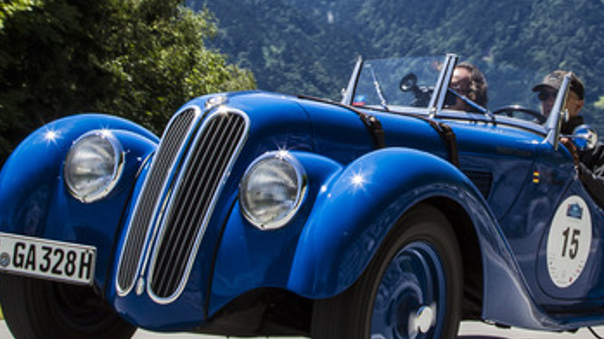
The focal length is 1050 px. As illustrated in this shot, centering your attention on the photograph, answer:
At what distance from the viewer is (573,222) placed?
219 inches

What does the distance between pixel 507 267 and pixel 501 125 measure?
4.03 feet

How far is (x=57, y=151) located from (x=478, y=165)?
1929mm

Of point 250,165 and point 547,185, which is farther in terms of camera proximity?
point 547,185

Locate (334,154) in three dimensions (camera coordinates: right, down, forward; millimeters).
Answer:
(139, -61, 4399)

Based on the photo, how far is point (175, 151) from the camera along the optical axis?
4321 millimetres

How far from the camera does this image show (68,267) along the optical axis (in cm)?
438

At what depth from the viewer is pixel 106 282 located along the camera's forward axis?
4.35m

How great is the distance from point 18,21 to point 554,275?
1594cm

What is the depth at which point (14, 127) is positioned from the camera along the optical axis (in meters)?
21.0

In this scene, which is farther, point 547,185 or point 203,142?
point 547,185

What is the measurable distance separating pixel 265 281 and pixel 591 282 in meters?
2.54

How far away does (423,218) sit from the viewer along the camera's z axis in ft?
13.4

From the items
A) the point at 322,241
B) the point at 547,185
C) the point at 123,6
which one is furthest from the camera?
the point at 123,6

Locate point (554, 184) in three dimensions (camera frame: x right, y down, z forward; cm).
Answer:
(134, 8, 546)

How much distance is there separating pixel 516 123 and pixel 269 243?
2.31 metres

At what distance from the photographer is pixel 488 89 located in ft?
19.6

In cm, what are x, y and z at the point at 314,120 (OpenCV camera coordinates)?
(5, -20, 440)

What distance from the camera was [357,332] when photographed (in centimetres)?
379

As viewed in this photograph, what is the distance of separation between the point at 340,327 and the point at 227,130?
951mm

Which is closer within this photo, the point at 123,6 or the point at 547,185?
the point at 547,185

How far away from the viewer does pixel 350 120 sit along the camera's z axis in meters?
4.58

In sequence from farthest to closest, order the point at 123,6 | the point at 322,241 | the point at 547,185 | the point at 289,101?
the point at 123,6 → the point at 547,185 → the point at 289,101 → the point at 322,241
